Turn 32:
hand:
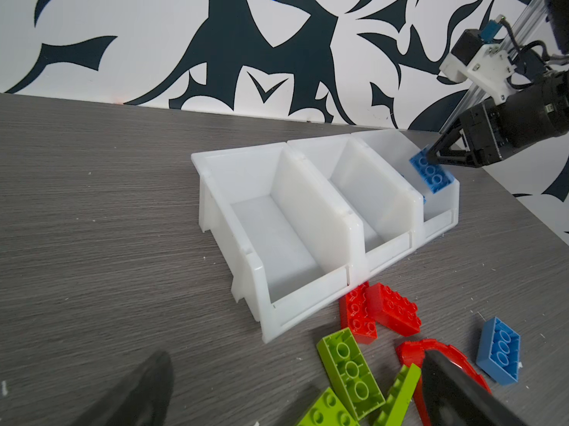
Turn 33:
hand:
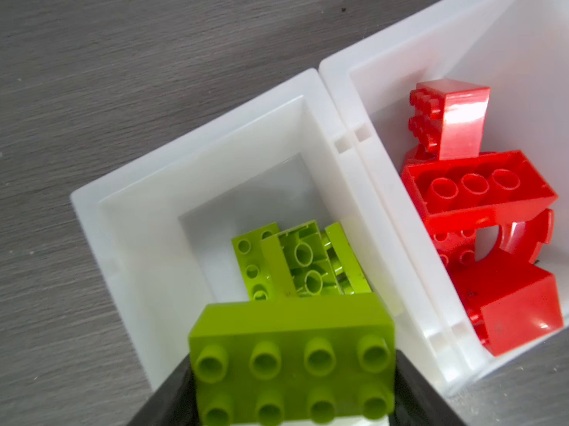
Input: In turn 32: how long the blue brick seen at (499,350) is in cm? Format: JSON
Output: {"answer_cm": 6.6}
